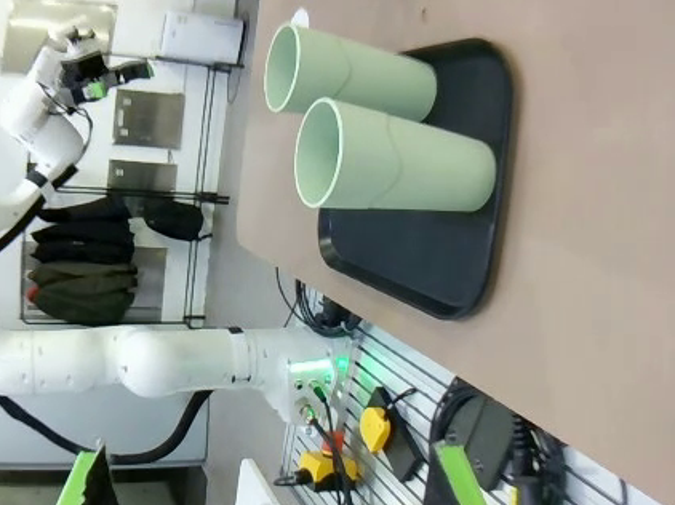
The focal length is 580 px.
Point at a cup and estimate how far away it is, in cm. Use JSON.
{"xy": [360, 157], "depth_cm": 41.4}
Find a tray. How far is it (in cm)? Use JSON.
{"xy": [424, 258], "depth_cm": 57.4}
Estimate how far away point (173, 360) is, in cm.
94.9
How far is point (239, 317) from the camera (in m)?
3.887
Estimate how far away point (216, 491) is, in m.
4.288
